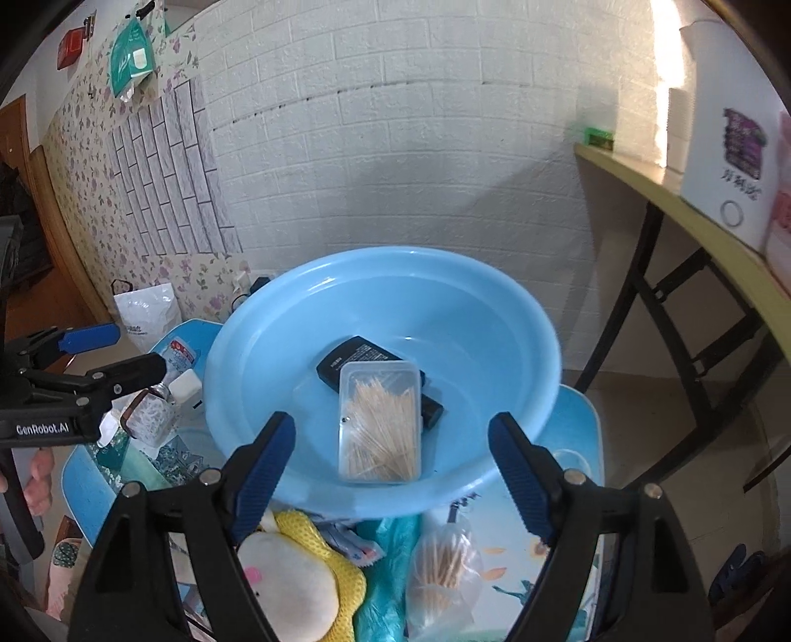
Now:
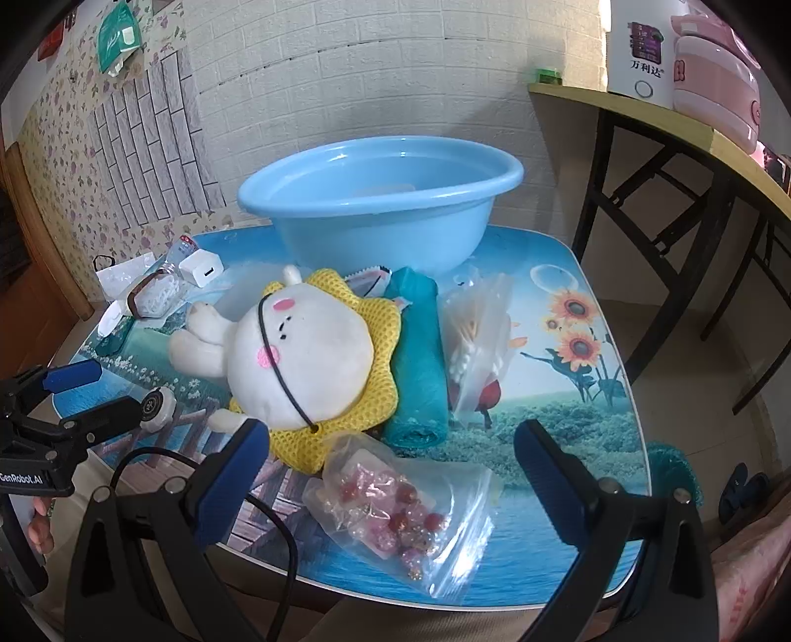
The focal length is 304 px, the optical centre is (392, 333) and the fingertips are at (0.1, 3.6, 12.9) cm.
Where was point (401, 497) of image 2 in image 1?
out of view
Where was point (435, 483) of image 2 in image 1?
out of view
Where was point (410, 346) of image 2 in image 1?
[375, 598]
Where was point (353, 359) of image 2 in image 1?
[318, 612]
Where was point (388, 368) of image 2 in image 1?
[349, 621]
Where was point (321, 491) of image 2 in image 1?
out of view
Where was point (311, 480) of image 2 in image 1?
out of view
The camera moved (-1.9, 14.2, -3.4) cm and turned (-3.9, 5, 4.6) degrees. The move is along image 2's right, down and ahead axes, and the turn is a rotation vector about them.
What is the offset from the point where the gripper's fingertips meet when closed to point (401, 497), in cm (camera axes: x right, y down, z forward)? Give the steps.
Match in image 1: out of view, so can't triangulate
Depth by eye ~ 11.8 cm
Right of the camera ~ 0.4 cm
Down from the camera ~ 7.1 cm
From the fingertips = (right, down, depth) - fingertips = (0.4, 7.1, 11.8) - (0.1, 3.6, 12.9) = (0.3, 3.5, -1.1) cm
Between the fingers? no
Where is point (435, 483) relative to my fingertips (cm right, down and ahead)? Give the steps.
Match in image 1: out of view, so can't triangulate
Depth by eye ~ 11.9 cm
Right of the camera ~ 1.9 cm
Down from the camera ~ 6.5 cm
From the fingertips = (right, down, depth) - fingertips = (1.9, 6.5, 11.9) - (0.1, 3.6, 12.9) = (1.8, 2.9, -1.0) cm
Between the fingers? no
